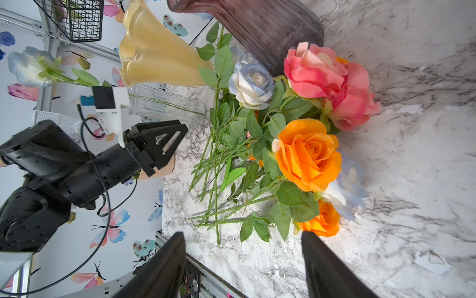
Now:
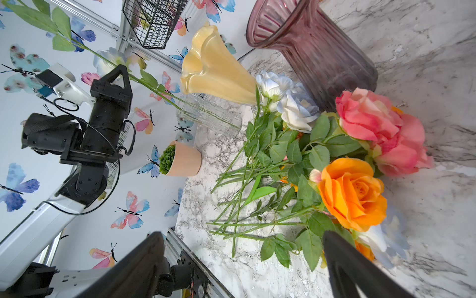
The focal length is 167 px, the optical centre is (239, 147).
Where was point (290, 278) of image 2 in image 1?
[272, 251]
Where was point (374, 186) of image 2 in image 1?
[328, 142]
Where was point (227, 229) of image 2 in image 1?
[210, 218]
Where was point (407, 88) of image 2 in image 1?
[352, 36]
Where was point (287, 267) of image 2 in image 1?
[268, 241]
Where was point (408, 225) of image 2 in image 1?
[366, 174]
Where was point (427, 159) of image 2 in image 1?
[374, 104]
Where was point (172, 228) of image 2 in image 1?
[160, 231]
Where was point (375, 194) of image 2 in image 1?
[329, 150]
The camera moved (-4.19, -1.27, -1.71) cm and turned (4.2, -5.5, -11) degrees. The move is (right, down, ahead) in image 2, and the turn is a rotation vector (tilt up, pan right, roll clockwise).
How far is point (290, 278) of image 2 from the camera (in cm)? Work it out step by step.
In image 1: (272, 251)
Lens distortion: small, but non-square pixels can throw off triangulation
Depth by eye ≈ 31.4 cm
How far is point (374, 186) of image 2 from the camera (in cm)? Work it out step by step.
In image 1: (328, 142)
Lens distortion: small
Corrected for the turn = (328, 142) rotated by (-4.2, 5.5, 11) degrees = (348, 174)
Shift in x = 348 − 374 = -26 px
Pixels from centre = 348 − 239 = 109 px
Depth = (focal length × move right − pixels from centre × move ahead) / shift = (167 × (-4.19) − 109 × (-1.71)) / (-26) = (-699.73 − (-186.39)) / (-26) = -513.34 / (-26) = 19.7 cm
